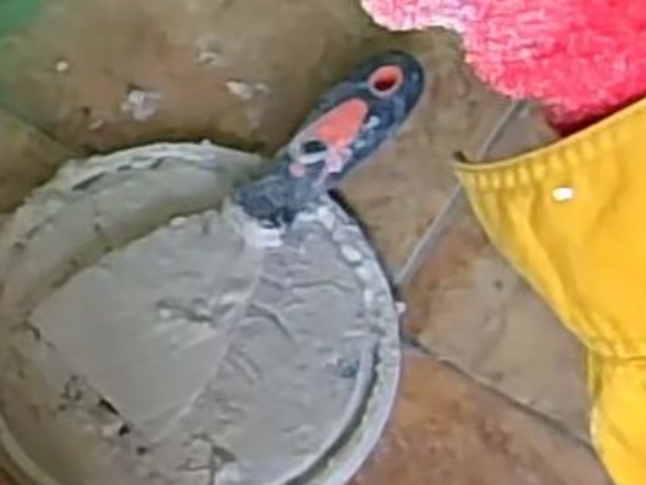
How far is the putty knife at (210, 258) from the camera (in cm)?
52.1
